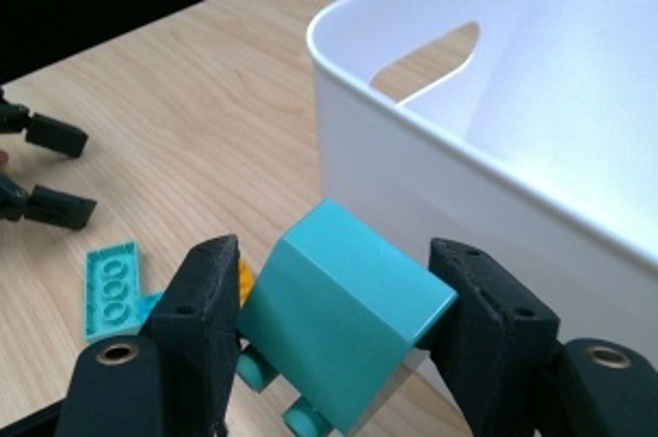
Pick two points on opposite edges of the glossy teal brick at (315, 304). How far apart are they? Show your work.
Real size ≈ 3.3 cm
Edges: (265, 267), (400, 368)
Size in the image = √((400 − 265)² + (368 − 267)²) = 169 px
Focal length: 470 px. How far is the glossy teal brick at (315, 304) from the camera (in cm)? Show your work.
Depth = focal length × real size / size in the image = 470 × 3.3 / 169 = 9.2 cm
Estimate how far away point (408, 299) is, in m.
0.09
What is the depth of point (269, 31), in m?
0.48
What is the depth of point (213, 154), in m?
0.36
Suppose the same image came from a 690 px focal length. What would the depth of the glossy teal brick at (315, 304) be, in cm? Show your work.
Depth = focal length × real size / size in the image = 690 × 3.3 / 169 = 13.5 cm
